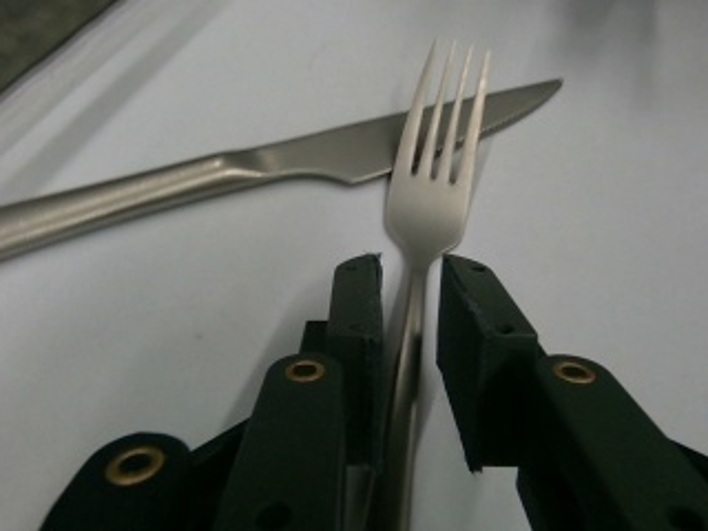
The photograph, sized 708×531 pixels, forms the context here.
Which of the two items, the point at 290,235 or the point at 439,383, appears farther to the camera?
the point at 290,235

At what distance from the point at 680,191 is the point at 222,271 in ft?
0.487

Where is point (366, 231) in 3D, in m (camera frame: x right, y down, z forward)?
(0.003, -0.010, 0.135)

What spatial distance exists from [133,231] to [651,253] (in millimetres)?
148

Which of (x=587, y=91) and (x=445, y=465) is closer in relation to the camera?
(x=445, y=465)

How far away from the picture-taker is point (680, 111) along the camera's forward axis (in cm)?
17.8

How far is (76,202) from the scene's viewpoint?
126mm

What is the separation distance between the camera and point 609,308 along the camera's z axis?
13.0 centimetres

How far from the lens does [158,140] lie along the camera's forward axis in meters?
0.145

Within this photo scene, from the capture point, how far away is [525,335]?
0.071 metres

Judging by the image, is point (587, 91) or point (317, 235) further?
point (587, 91)

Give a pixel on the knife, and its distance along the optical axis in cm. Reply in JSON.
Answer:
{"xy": [231, 184], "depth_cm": 13.6}

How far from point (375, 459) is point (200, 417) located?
0.154 feet

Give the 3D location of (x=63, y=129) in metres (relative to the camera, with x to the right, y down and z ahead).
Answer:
(-0.086, -0.040, 0.143)

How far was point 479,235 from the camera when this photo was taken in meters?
0.138

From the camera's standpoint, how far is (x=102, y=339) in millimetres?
112

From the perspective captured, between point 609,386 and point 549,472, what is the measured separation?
0.56 inches

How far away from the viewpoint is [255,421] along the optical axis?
0.196 feet
